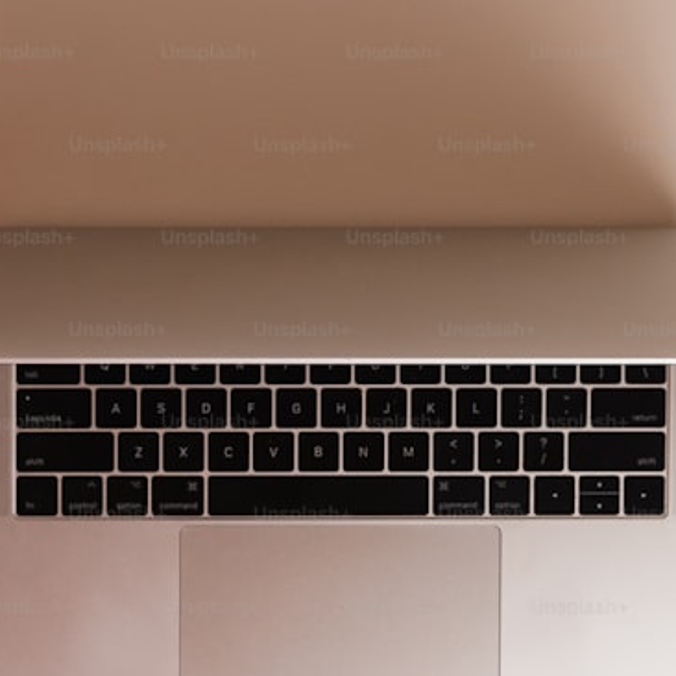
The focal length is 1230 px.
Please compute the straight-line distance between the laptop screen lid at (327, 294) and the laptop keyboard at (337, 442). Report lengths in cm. 7.5 cm
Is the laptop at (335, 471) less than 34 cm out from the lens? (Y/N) N
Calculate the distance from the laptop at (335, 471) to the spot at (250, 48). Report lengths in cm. 18.1 cm
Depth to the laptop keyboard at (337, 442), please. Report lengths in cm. 50.2 cm
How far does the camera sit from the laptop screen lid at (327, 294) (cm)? 45.4 cm
